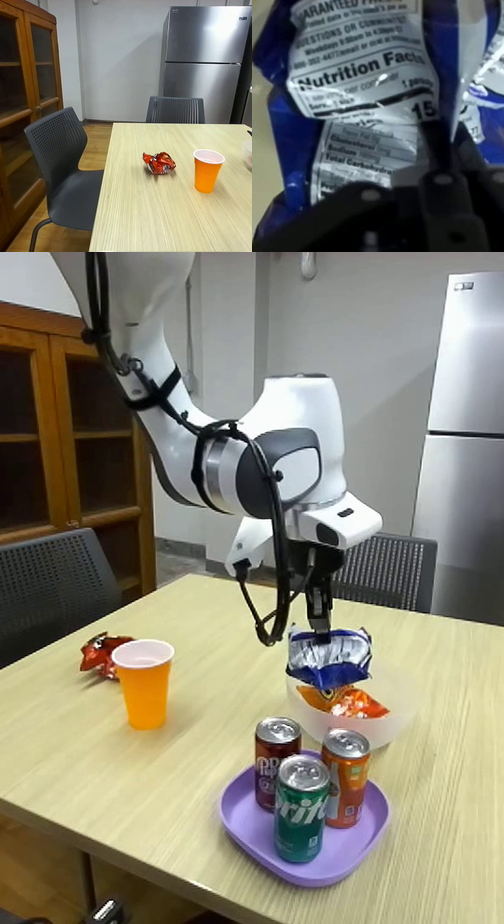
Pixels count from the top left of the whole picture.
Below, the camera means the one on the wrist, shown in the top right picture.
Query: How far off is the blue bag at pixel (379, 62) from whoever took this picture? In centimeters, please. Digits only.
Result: 15.2
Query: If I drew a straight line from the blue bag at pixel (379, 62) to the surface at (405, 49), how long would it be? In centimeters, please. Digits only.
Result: 0.8
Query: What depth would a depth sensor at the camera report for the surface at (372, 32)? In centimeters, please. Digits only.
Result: 15.2
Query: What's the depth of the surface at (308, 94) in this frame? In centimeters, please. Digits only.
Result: 15.5
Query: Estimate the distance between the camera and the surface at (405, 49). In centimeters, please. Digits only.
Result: 15.1
